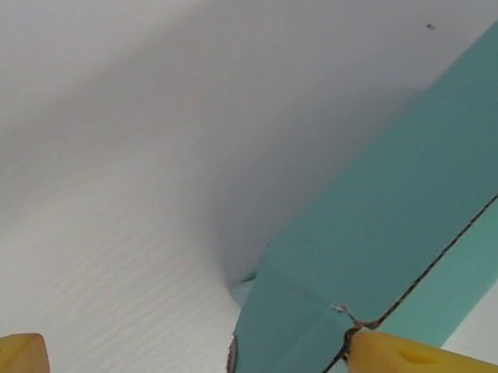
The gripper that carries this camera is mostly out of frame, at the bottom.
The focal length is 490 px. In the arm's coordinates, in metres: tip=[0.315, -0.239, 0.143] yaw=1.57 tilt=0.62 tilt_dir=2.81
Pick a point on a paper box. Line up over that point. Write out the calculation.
Paper box: at (283, 346)
Going straight down, the gripper lands at: (126, 290)
Offset right in the image ≈ 0.028 m
Offset up in the image ≈ -0.003 m
Image right, in the arm's axes = (cos(yaw), sin(yaw)) = (cos(1.57), sin(1.57)) = (0.001, 1.000)
Image up, in the arm's axes = (-sin(yaw), cos(yaw)) = (-1.000, 0.001)
Move = offset right * image right + offset up * image up = 0.028 * (0.001, 1.000) + (-0.003) * (-1.000, 0.001) = (0.003, 0.028) m
Target = tip + move = (0.315, -0.239) + (0.003, 0.028) = (0.318, -0.211) m
Length of the move = sqrt(0.003^2 + 0.028^2) = 0.028 m
Lined up before moving (within 0.02 m)? 0.028 >= 0.02, so no
